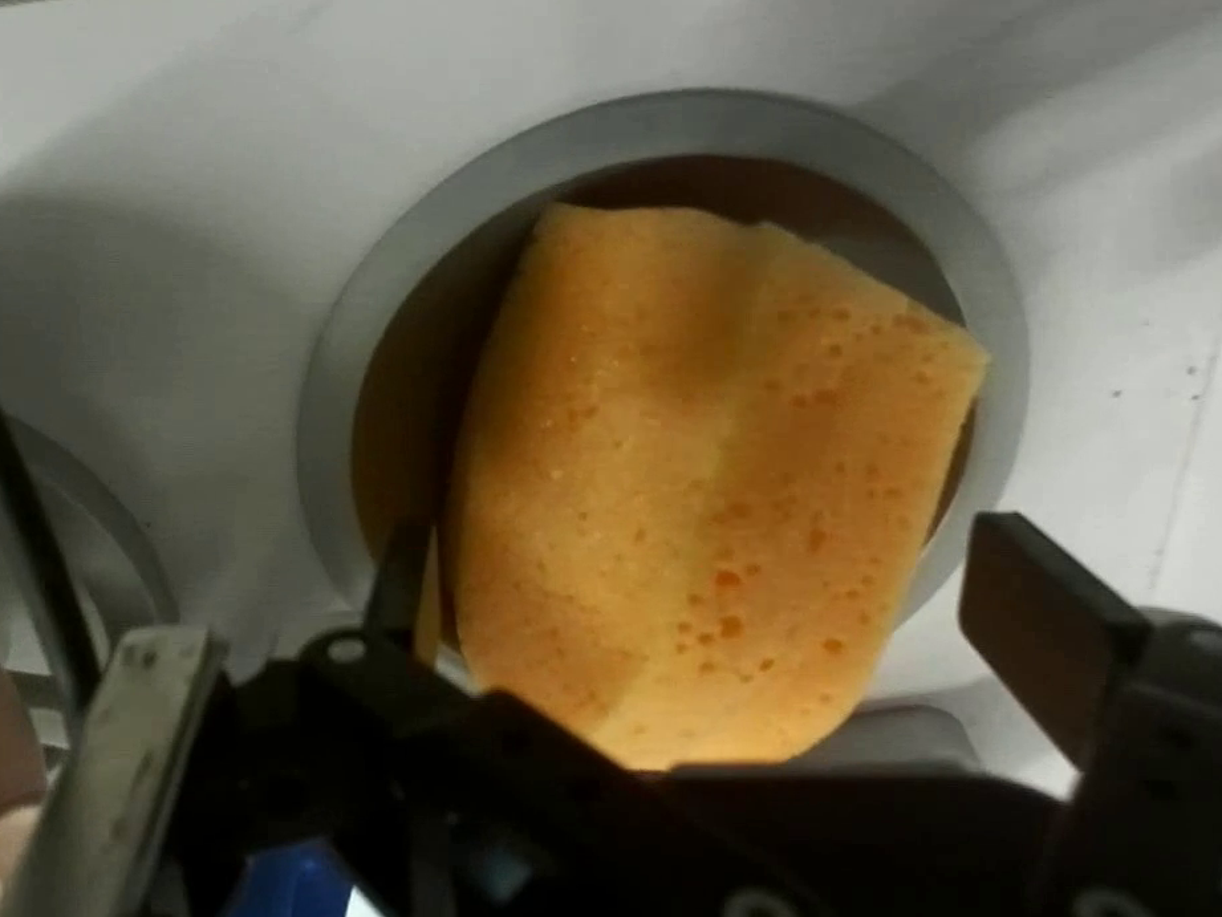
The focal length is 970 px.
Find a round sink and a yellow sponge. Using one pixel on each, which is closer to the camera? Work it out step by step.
Round sink: pixel (990, 279), depth: about 20.3 cm
Yellow sponge: pixel (707, 479), depth: about 18.0 cm
Depths: 18.0 < 20.3
Closer to the camera: yellow sponge
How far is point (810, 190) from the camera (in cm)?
19.1
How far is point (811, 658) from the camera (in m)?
0.190
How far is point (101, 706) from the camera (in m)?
0.103
